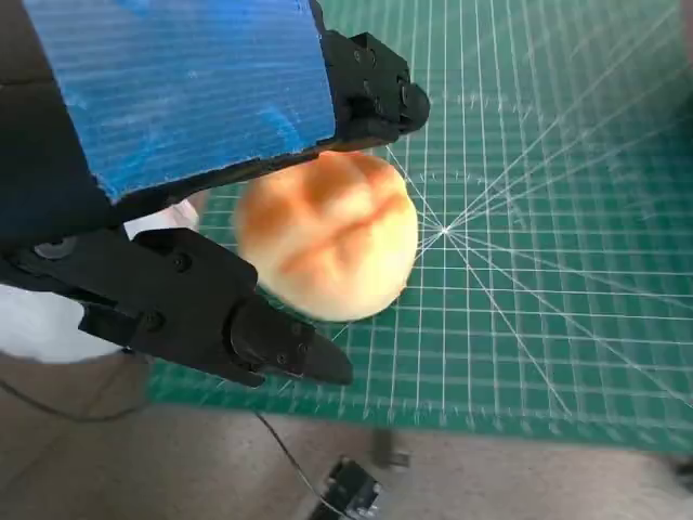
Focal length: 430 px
Q1. distance camera the surface at (562, 158)
In cm, please. Leave out the unit.
A1. 19.9

Q2. how much behind the surface at (587, 373) is the surface at (599, 118)
In cm, please. Leave out the unit.
A2. 5.5

Q3. I'd like the distance from the camera to the surface at (493, 88). In cm, please. Leave out the unit.
A3. 22.9

Q4. Is distance camera to the surface at (478, 397) smaller than 34 cm? (Y/N)
A4. Y

Q5. What's the camera depth reading for the surface at (548, 79)? In cm, please. Leave out the unit.
A5. 22.5

Q6. What's the depth of the surface at (446, 113) in this frame? In cm, please. Leave out the unit.
A6. 22.5

